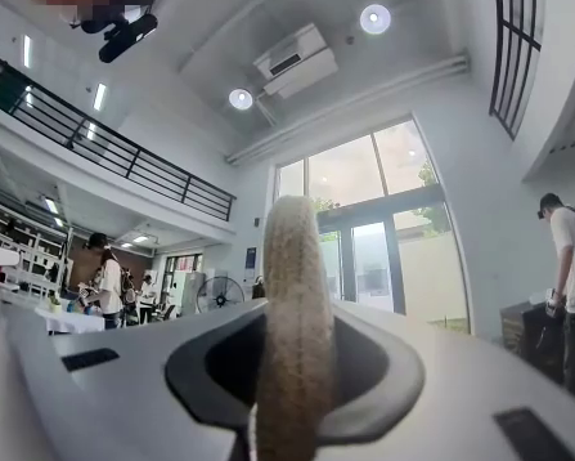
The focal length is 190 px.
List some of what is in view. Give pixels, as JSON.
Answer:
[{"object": "lid", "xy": [295, 318]}]

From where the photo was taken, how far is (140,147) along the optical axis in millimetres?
3309

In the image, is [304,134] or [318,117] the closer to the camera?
[318,117]

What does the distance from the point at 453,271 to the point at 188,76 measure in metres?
7.09

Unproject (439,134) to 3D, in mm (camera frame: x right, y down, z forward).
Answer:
(2642, -1600, 2517)

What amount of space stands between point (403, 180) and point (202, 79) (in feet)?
17.85

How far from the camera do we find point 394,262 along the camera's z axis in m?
2.85

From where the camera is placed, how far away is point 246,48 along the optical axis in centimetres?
327.3

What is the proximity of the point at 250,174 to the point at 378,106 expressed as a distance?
3.76 m

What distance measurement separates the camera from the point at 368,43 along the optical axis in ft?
9.15

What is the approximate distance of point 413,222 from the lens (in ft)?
9.16

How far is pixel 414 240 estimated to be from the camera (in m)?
2.73

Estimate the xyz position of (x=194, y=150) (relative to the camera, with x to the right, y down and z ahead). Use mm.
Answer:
(-2496, -2074, 4588)

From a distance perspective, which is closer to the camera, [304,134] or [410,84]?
[410,84]

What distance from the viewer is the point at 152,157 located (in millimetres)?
3621

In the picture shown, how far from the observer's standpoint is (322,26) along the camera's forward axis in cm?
263.8

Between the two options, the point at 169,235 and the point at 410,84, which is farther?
the point at 169,235

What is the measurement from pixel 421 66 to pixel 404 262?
4122 mm
